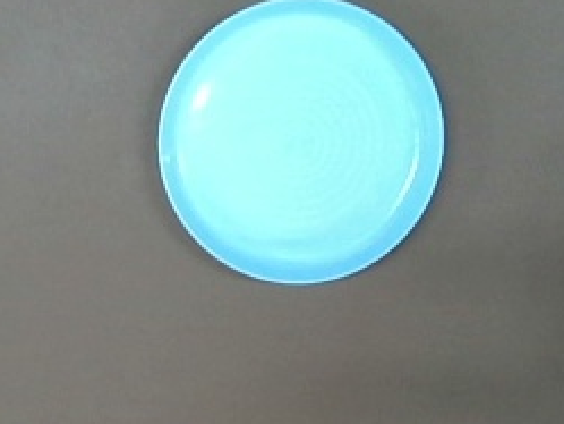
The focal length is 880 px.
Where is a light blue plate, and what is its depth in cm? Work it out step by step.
Pixel: (302, 128)
Edges: (159, 139), (442, 139)
Size in pixels = 442 − 159 = 283 px
True size ≈ 18.5 cm
Distance = focal length × true size ÷ size in pixels = 880 × 18.5 ÷ 283 = 57.5 cm
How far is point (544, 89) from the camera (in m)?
0.574
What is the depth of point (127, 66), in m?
0.593
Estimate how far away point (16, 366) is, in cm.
64.0
